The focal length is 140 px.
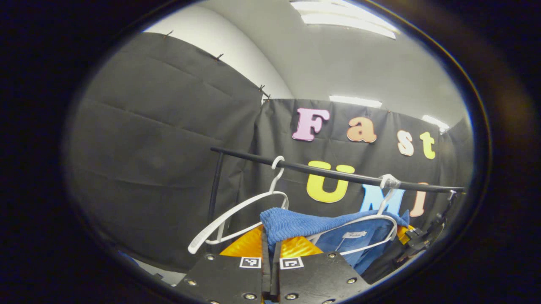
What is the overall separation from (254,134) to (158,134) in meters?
0.83

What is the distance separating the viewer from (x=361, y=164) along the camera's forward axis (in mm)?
862

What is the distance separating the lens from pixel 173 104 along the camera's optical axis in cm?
62.6

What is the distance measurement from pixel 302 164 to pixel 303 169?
1.2 cm

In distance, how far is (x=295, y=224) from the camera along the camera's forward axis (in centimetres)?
11.8

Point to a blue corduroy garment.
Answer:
[304, 223]

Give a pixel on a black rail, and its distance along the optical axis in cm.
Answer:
(329,172), 26.2 cm

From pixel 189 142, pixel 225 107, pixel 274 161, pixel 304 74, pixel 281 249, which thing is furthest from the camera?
pixel 304 74

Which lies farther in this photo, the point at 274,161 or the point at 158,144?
the point at 158,144

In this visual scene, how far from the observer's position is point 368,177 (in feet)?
0.72

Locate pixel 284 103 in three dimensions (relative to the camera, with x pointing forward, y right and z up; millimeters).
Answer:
(1251, 134, 573)

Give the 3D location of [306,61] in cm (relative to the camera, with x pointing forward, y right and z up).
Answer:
(163.0, 57.9, 168.6)

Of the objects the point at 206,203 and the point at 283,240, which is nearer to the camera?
the point at 283,240

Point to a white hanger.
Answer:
(383, 206)

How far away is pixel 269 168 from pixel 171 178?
2.368ft

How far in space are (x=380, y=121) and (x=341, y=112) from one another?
391 mm

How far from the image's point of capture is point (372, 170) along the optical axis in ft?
2.65

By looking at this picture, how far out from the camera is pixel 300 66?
179.7 centimetres

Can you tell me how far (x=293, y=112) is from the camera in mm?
1189

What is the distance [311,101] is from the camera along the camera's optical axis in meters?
1.16
